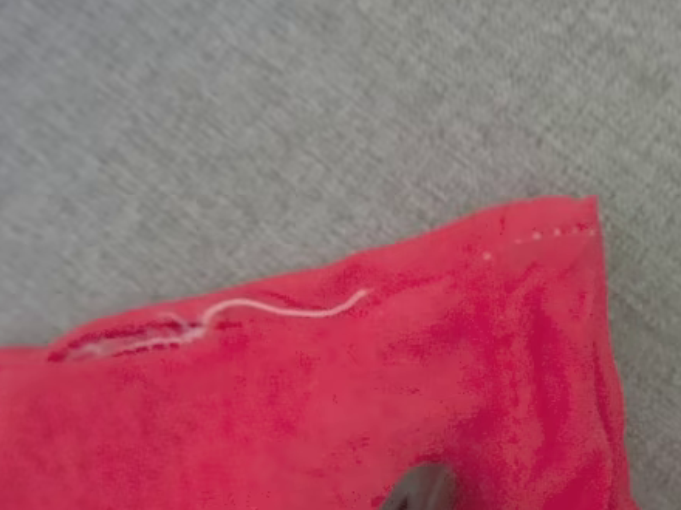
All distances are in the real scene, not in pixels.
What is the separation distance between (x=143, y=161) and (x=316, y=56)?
0.110ft

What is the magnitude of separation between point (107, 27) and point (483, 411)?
0.313 ft

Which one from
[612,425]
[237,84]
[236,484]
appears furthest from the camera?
[237,84]

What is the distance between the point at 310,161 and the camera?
0.436 ft

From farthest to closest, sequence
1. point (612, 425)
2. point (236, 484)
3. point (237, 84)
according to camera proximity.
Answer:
point (237, 84)
point (236, 484)
point (612, 425)

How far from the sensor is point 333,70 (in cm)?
13.6

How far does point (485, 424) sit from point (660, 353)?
27 millimetres

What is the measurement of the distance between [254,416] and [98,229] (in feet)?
0.147

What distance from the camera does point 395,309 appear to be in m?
0.117

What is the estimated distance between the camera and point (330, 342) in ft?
0.394

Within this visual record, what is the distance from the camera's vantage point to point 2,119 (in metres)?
0.161

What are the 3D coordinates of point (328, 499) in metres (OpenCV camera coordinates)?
(-0.002, 0.035, 0.112)

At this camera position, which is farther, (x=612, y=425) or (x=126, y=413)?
(x=126, y=413)

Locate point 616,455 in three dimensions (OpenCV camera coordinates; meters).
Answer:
(0.037, 0.027, 0.098)

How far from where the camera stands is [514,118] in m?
0.120

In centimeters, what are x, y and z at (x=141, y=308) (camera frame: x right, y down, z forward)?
(-3.0, 0.9, 13.8)

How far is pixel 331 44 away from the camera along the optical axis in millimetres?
137

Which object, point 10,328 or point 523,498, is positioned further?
point 10,328

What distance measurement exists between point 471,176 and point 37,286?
7.6 centimetres

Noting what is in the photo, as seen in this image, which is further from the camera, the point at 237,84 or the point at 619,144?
the point at 237,84

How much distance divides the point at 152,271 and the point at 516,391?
0.212 feet

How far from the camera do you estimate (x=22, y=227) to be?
0.503 ft

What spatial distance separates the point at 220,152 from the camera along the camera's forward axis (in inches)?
5.52
